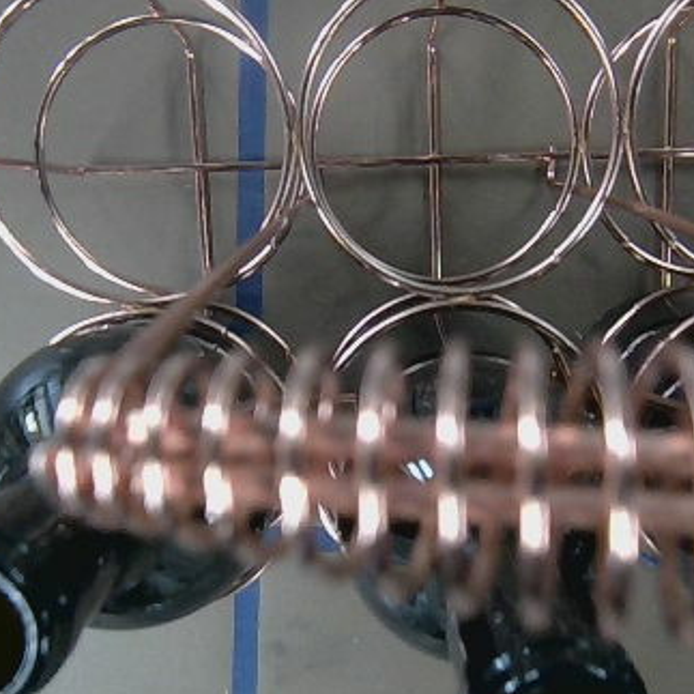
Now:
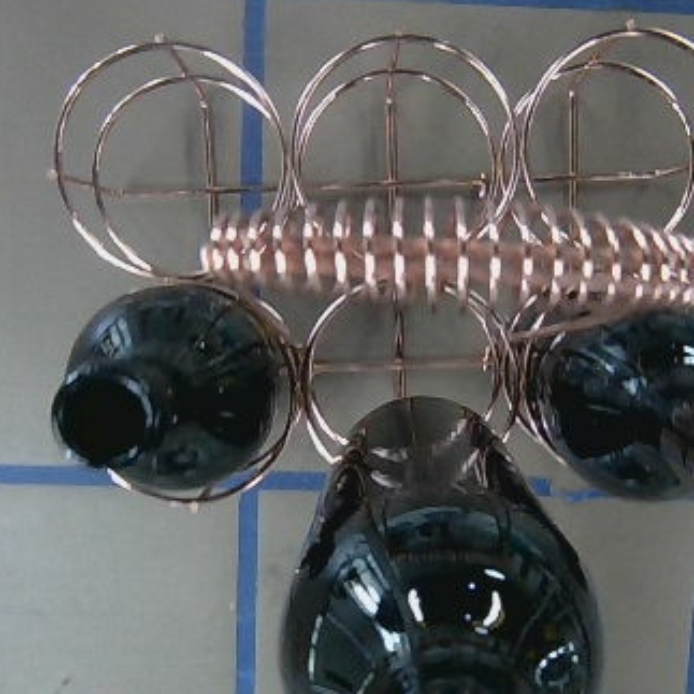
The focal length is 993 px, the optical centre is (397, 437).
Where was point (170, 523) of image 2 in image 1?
hidden
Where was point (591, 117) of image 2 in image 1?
out of view
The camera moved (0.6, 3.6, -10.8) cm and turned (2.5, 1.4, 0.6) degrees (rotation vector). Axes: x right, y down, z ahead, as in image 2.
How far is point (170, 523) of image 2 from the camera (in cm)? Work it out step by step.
Same point in image 1: hidden, so can't triangulate
Depth ≈ 49.8 cm
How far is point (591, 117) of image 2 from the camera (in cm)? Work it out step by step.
Same point in image 1: out of view, so can't triangulate
Depth ≈ 47.5 cm
